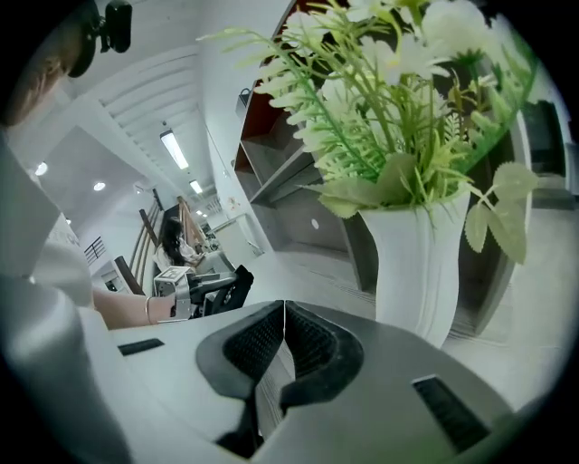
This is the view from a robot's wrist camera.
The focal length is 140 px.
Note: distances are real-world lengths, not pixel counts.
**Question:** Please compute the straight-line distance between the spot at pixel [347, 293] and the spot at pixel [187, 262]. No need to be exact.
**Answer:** ~1.41 meters

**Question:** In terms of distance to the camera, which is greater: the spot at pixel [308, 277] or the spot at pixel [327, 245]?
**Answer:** the spot at pixel [327, 245]

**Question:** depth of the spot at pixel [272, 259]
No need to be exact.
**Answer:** ~0.73 meters

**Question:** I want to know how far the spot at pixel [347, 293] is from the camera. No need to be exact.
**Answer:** ~0.31 meters

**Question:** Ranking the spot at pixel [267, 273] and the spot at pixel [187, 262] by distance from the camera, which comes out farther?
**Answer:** the spot at pixel [187, 262]

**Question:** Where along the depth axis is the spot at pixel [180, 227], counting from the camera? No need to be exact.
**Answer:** ~1.11 meters

